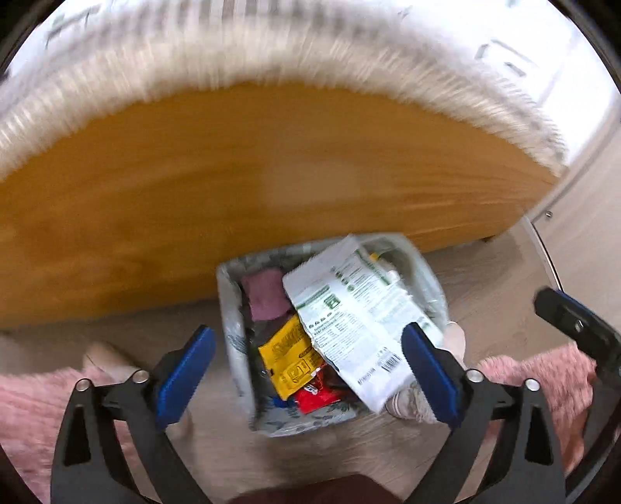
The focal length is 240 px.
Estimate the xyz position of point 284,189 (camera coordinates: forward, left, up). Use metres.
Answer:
(0.213, 0.021, 0.066)

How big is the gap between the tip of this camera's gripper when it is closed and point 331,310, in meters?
0.129

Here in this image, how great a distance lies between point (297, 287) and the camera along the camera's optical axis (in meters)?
0.270

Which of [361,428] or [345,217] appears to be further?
[361,428]

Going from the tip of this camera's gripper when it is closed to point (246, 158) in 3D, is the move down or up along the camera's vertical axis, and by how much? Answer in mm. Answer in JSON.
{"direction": "up", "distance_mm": 113}

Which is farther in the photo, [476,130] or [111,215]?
[476,130]

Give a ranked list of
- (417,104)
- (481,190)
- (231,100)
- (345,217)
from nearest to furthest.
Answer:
(231,100) → (417,104) → (345,217) → (481,190)

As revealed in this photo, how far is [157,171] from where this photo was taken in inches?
5.68

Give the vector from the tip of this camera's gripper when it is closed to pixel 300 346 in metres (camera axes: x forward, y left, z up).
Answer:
(0.117, 0.007, -0.058)

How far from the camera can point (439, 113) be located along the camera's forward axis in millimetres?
159

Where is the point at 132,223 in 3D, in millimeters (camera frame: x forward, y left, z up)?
(179, 164, 35)

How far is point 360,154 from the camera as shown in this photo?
196mm

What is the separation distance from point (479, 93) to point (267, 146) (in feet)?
0.720

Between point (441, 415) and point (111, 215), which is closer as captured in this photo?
point (441, 415)

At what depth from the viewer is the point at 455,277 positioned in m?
0.578

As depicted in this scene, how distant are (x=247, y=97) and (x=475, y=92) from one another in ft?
0.703

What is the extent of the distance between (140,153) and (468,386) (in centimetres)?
21.7

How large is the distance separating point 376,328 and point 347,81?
23.2 cm

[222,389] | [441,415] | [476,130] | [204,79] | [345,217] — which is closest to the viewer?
[441,415]

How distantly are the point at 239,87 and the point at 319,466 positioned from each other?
0.549 m

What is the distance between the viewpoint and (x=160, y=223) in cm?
19.5

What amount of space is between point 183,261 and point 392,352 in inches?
10.41

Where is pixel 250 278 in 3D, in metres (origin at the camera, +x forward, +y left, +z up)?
(0.281, 0.068, -0.021)

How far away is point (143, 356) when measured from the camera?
35.4 centimetres

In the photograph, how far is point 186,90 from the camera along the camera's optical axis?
9.9 centimetres

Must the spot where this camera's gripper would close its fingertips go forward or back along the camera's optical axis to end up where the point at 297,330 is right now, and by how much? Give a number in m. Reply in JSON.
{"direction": "forward", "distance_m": 0.120}

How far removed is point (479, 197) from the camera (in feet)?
1.139
